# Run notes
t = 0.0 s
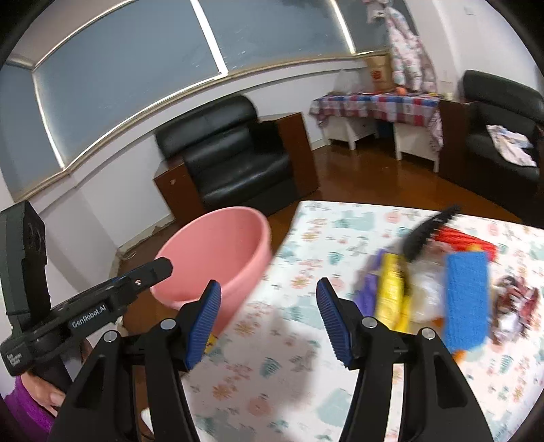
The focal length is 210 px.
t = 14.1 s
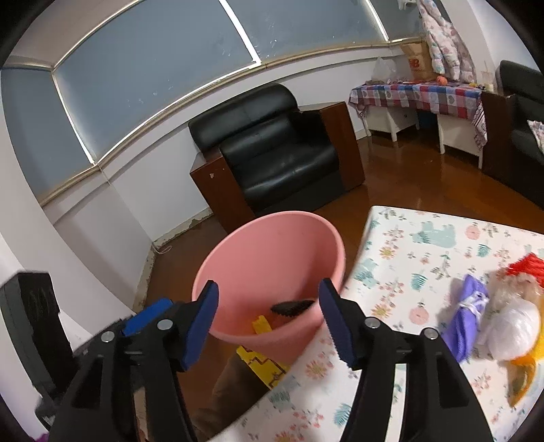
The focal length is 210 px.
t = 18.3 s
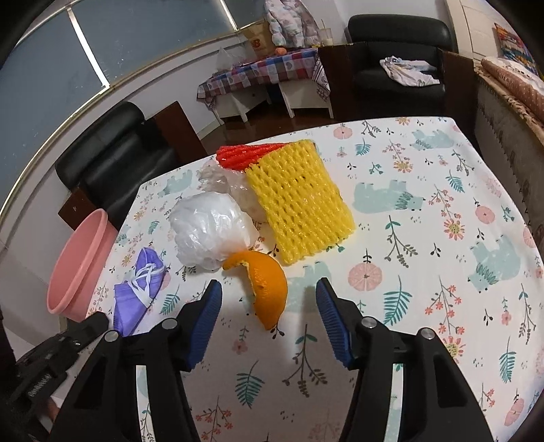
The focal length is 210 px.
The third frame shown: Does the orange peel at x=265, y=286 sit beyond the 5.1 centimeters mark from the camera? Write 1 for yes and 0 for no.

1

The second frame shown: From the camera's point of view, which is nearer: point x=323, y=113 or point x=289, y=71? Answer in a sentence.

Point x=323, y=113 is closer.

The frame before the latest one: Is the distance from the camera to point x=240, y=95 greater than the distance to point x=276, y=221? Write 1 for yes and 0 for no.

1

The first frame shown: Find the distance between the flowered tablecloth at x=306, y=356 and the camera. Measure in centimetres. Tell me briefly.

Roughly 18.5 centimeters from the viewpoint.

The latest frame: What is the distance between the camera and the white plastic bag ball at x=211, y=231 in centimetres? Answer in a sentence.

It's 13.4 centimeters away.

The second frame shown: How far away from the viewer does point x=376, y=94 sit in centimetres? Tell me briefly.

Depth: 134.6 centimeters.

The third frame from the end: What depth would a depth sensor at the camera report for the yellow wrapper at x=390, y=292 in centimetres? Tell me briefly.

About 17.1 centimeters from the camera.

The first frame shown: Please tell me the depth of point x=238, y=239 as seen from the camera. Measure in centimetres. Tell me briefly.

Maybe 43.1 centimeters.

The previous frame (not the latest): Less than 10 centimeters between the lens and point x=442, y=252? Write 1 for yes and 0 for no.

0

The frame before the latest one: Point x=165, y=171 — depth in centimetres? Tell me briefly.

151.9 centimeters.

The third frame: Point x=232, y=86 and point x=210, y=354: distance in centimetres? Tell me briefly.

189.8 centimeters

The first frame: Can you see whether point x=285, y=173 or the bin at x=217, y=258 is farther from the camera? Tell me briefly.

point x=285, y=173

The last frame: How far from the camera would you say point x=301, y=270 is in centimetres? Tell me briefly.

14.6 centimeters, roughly.

